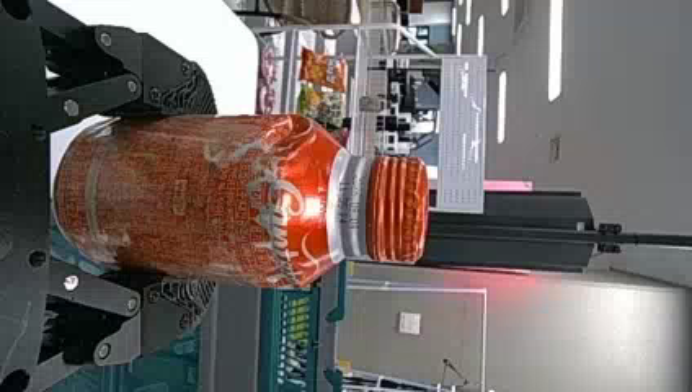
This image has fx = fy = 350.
* **point column 335, row 319 observed depth (centimeters):** 55
* **point column 539, row 136 observed depth (centimeters):** 437
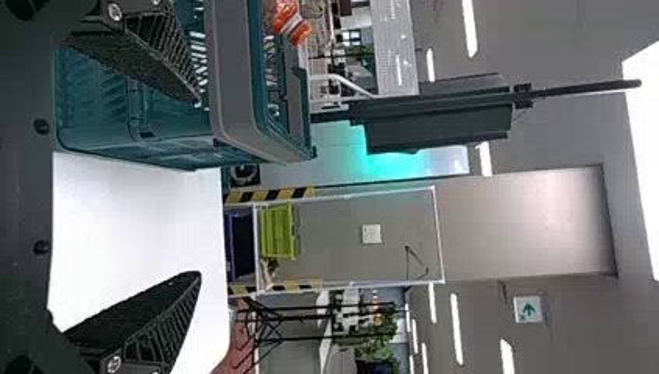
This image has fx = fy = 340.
* **point column 292, row 197 observed depth (centimeters):** 236
* **point column 597, row 119 observed depth (centimeters):** 221
